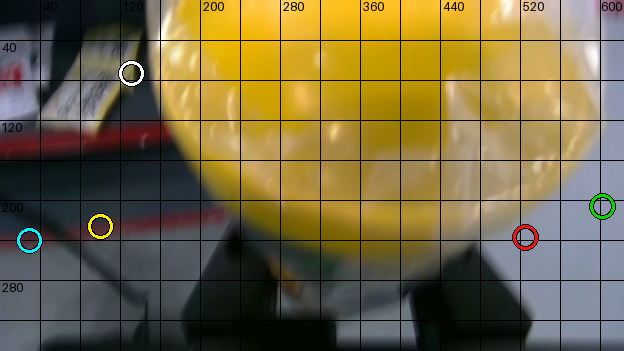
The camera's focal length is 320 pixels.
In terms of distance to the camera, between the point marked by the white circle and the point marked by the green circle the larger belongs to the point marked by the green circle.
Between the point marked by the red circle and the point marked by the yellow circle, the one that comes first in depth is the point marked by the yellow circle.
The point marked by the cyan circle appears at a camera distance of 100.5 cm.
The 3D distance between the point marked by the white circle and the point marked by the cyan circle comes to 69.8 cm.
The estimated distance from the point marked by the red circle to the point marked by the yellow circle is 147.5 cm.
